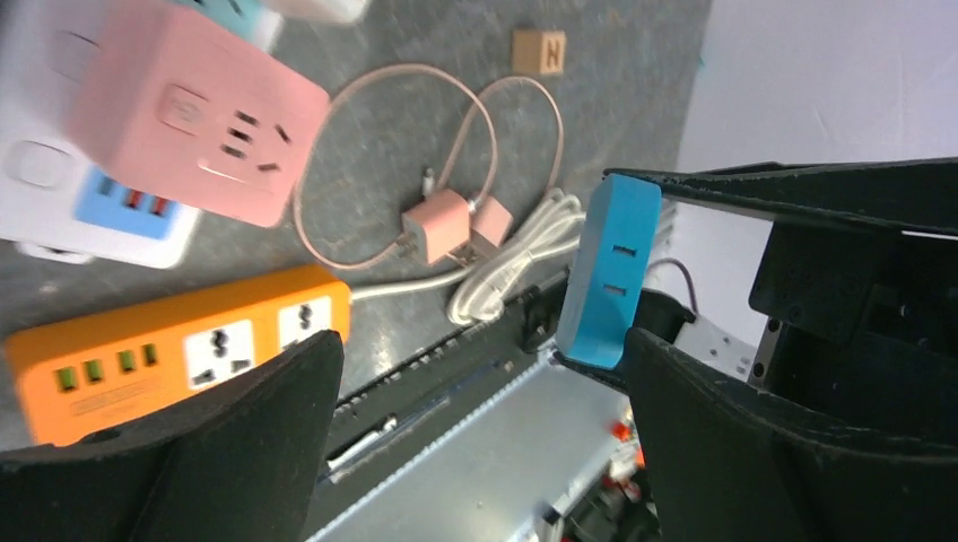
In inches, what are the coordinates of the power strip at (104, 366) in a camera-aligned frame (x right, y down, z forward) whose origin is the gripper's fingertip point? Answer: (-6.7, 0.9, 2.7)
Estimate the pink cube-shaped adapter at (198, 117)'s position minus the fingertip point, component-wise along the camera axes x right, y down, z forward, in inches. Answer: (-3.6, -2.7, 0.3)
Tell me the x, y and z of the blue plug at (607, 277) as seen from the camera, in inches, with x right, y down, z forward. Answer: (1.5, 0.1, 6.0)
